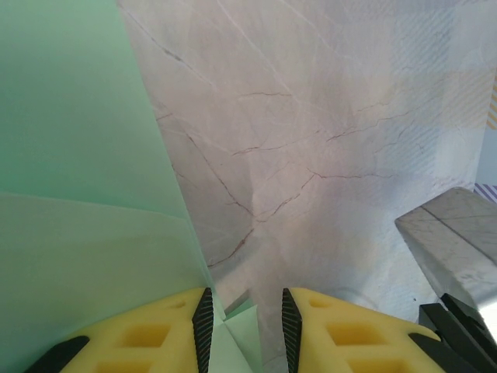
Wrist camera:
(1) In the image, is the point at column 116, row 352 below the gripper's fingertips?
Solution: yes
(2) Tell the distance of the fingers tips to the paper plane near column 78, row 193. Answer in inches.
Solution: 2.2
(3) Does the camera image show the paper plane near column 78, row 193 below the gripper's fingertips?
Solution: no
